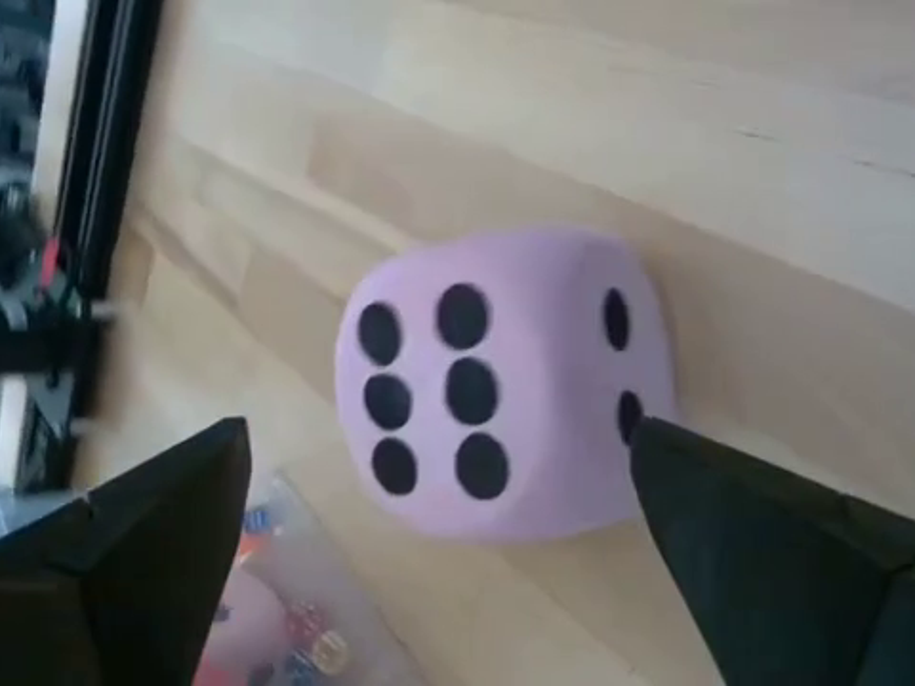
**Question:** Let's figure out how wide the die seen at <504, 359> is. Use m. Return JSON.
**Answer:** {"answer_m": 0.100}

